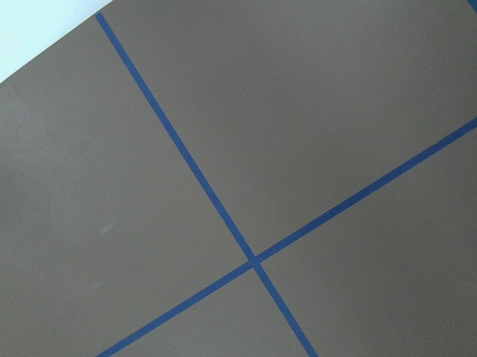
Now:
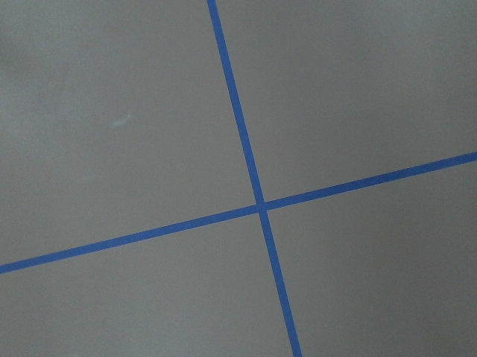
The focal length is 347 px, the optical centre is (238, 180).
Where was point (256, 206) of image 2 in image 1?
[249, 262]
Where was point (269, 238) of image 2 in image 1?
[270, 287]
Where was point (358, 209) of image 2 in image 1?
[340, 235]
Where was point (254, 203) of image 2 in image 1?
[246, 260]
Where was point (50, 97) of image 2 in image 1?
[42, 226]
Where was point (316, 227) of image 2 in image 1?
[309, 264]
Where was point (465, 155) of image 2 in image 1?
[419, 153]
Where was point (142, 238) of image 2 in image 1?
[160, 323]
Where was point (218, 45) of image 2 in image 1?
[168, 133]
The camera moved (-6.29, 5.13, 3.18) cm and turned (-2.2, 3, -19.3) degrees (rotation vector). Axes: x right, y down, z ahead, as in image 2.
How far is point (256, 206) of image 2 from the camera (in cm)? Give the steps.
Match in image 1: (249, 262)
Lens distortion: small
Without the rotation = (249, 262) rotated by (2.2, -3, 19.3) degrees = (206, 244)
Shift in x = 206 - 256 = -50 px
Pixels from centre = 206 - 238 = -32 px
Depth = (focal length * move right - pixels from centre * move ahead) / shift = (347 * (-6.29) - (-32) * 3.18) / (-50) = (-2182.63 - (-101.76)) / (-50) = -2080.87 / (-50) = 41.6 cm
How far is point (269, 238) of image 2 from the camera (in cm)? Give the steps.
Match in image 1: (270, 287)
Lens distortion: small
Without the rotation = (270, 287) rotated by (2.2, -3, 19.3) degrees = (217, 274)
Shift in x = 217 - 269 = -52 px
Pixels from centre = 217 - 238 = -21 px
Depth = (focal length * move right - pixels from centre * move ahead) / shift = (347 * (-6.29) - (-21) * 3.18) / (-52) = (-2182.63 - (-66.78)) / (-52) = -2115.85 / (-52) = 40.7 cm
